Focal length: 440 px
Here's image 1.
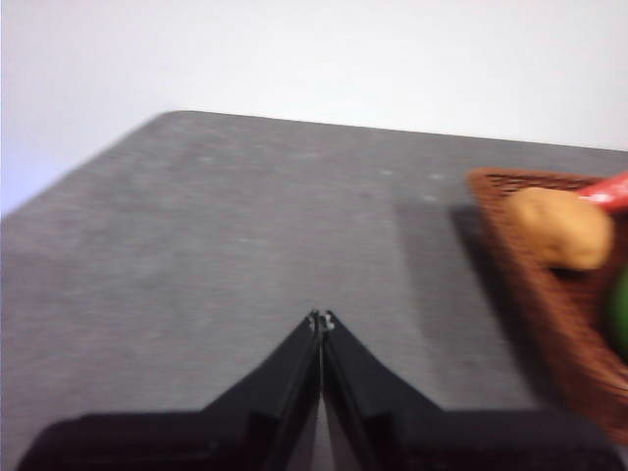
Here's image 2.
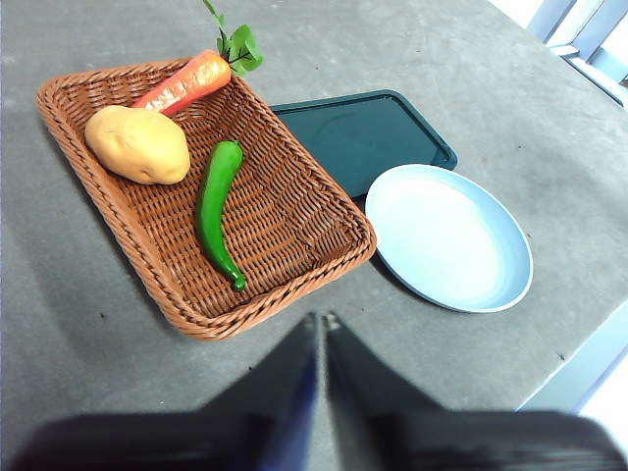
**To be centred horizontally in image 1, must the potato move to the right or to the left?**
left

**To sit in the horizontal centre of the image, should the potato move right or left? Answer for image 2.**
right

